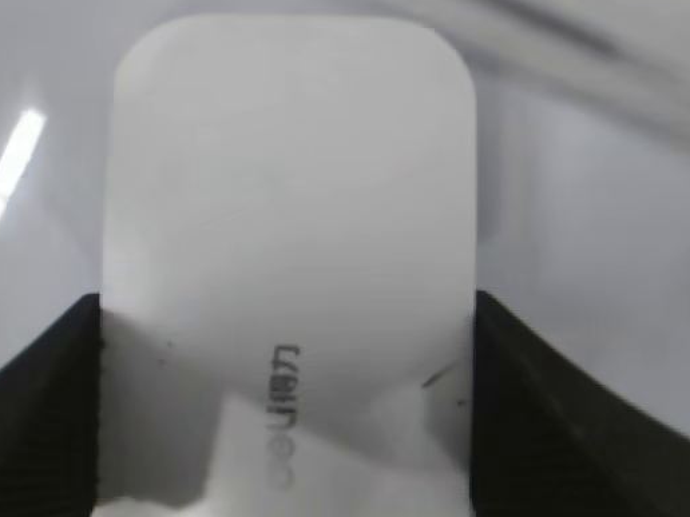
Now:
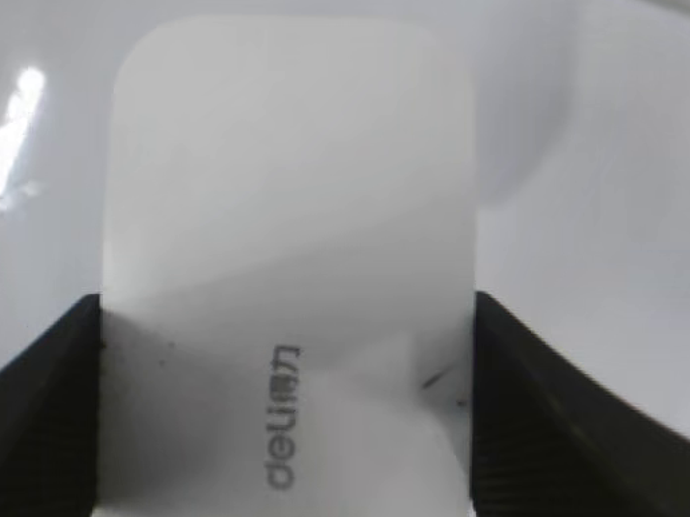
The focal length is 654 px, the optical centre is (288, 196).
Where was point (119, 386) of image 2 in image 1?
moved
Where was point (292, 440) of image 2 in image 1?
moved
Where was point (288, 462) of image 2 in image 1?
moved
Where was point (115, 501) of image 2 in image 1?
moved
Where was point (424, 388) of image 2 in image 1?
moved
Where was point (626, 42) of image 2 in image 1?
out of view
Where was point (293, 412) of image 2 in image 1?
moved
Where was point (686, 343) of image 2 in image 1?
out of view
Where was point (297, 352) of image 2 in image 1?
moved
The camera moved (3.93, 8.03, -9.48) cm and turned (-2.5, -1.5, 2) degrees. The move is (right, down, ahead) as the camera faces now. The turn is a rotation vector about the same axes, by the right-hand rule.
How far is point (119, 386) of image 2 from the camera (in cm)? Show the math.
In image 1: it moved, so can't triangulate
Depth ≈ 10.7 cm
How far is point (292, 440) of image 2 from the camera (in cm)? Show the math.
In image 1: it moved, so can't triangulate
Depth ≈ 10.5 cm
